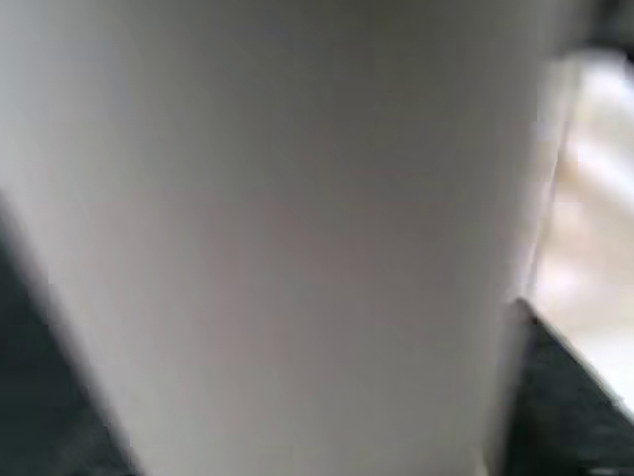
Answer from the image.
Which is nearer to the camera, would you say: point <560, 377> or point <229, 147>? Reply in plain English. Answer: Of point <560, 377> and point <229, 147>, the shallower in depth is point <229, 147>.
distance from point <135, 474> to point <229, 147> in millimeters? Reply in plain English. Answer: In the real scene, point <135, 474> and point <229, 147> are separated by 40 mm, point to point.
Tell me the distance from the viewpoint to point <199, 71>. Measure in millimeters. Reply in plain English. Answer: The distance from the camera to point <199, 71> is 46 mm.
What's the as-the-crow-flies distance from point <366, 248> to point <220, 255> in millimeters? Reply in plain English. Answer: distance from point <366, 248> to point <220, 255> is roughly 14 mm
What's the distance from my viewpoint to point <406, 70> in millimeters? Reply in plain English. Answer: The range from the camera to point <406, 70> is 44 mm.
